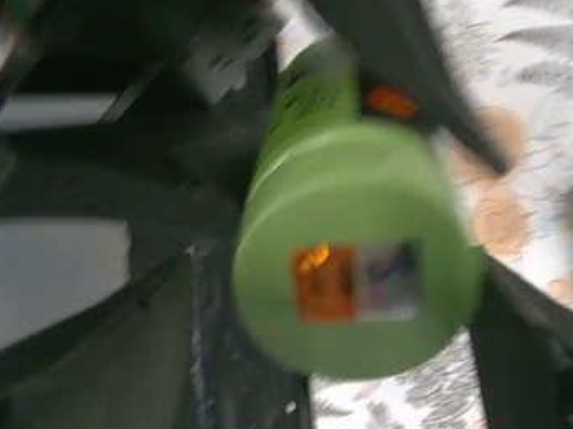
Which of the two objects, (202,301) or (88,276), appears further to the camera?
(88,276)

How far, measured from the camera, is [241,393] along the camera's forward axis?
39.0 cm

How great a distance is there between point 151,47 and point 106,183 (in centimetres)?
3.4

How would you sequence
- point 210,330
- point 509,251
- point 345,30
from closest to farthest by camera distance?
point 345,30 < point 509,251 < point 210,330

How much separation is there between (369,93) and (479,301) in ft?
0.18

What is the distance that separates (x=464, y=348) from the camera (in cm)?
31.9

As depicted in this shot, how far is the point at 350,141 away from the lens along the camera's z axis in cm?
13.1

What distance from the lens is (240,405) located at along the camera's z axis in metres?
0.39

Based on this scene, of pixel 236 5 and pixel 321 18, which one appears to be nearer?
pixel 321 18

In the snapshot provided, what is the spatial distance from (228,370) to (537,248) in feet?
0.64

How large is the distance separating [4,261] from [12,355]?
45.4cm

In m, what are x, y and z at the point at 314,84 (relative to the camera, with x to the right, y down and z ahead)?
(0.007, -0.034, 0.168)

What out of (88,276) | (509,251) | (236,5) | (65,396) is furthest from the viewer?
(88,276)

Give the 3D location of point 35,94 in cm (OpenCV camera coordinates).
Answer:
(-5.9, -2.8, 15.5)

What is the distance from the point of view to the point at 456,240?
12.0cm

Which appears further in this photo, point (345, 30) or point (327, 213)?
point (345, 30)

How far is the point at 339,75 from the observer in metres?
0.17

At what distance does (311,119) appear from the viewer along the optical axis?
0.480ft

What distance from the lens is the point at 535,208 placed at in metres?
0.30

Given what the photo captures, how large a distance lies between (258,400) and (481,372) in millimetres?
268

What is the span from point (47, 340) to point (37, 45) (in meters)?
0.07

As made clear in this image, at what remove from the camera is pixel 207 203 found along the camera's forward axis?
16.8 cm

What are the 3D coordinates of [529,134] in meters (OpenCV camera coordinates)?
(0.119, -0.039, 0.308)
